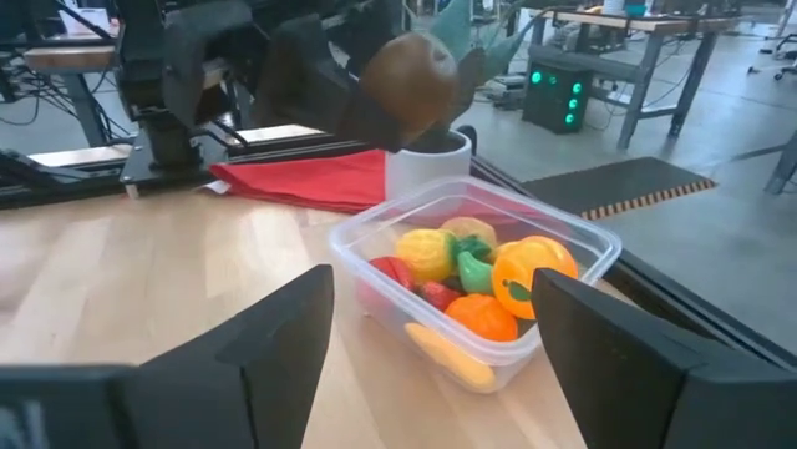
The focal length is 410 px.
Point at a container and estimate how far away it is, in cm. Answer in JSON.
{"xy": [382, 222], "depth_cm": 34.2}
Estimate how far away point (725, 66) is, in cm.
517.5
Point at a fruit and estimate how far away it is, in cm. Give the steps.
Location: (425, 245)
Opposite edges: (395, 255), (453, 255)
Size in the image = 453 - 395 = 58 px
Real size ≈ 4.9 cm
Distance from the camera = focal length × real size / size in the image = 410 × 4.9 / 58 = 34.6 cm
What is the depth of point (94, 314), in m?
0.327
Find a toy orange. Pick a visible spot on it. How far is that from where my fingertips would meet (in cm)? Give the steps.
Where the fingertips would meet: at (436, 288), depth ≈ 10.9 cm
Toy orange: at (532, 255), depth ≈ 26.6 cm
Ahead = object depth - fingertip depth = 26.6 - 10.9 = 15.7 cm
Right of the fingertips ≈ 7.9 cm
Down from the fingertips ≈ 0.5 cm
Straight-line distance = √(ahead² + right² + down²) = √(15.7² + 7.9² + 0.5²) = 17.6 cm
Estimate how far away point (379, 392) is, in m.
0.270
